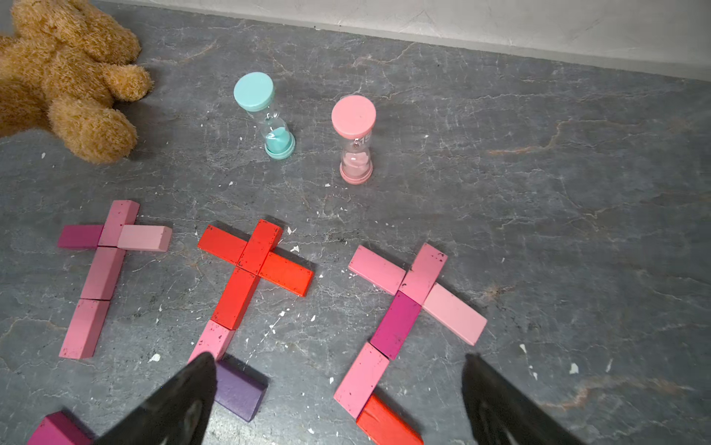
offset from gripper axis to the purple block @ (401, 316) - right 6.0 centimeters and down 11.2 centimeters
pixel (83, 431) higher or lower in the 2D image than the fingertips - lower
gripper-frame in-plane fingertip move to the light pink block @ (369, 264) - right 2.8 centimeters and down 7.9 centimeters
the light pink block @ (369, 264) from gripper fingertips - 19.1 centimeters
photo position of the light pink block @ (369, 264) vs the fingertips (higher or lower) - higher
